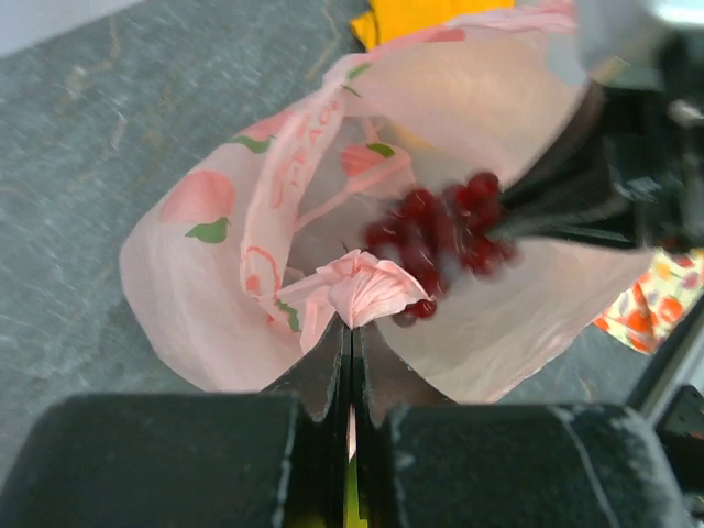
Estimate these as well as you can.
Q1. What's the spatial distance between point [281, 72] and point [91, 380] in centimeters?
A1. approx 36.6cm

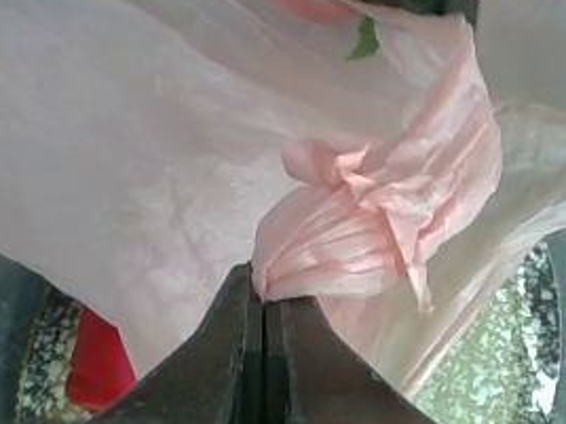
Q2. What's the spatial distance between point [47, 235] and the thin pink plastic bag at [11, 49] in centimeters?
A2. approx 6.1cm

